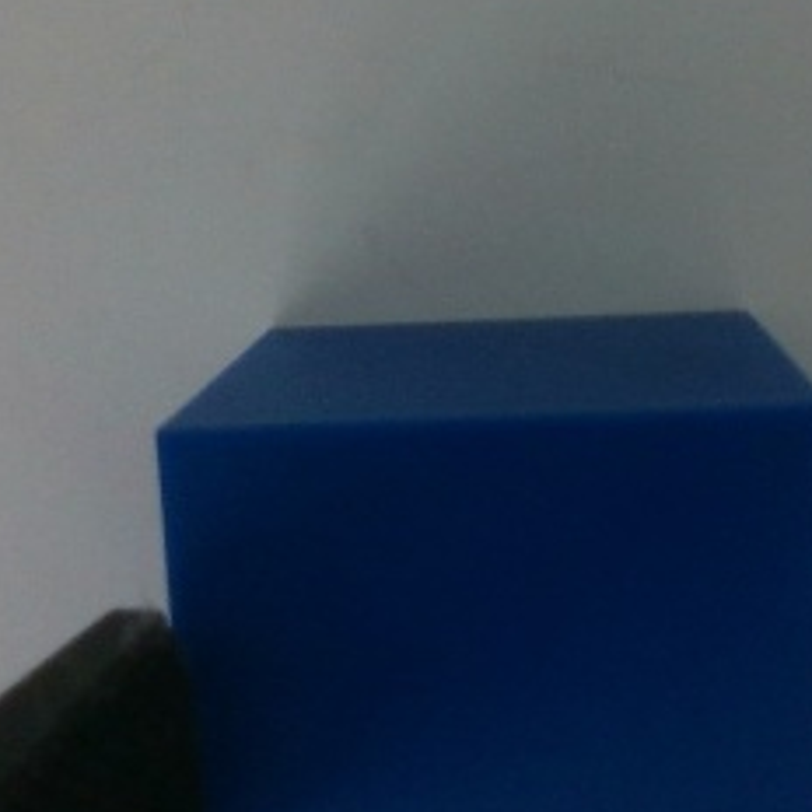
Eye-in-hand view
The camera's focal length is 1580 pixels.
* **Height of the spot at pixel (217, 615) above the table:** 2.0 inches.
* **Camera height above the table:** 6.5 inches.
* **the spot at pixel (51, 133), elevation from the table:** 0.0 inches.
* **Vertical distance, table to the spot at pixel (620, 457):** 1.9 inches.
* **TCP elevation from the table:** 2.1 inches.
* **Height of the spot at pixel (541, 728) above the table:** 1.9 inches.
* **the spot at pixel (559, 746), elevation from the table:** 1.9 inches.
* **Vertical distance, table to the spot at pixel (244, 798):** 1.9 inches.
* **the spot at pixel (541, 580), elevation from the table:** 1.9 inches.
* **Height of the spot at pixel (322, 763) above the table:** 1.9 inches.
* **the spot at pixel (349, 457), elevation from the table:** 1.9 inches.
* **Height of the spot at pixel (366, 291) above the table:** 0.0 inches.
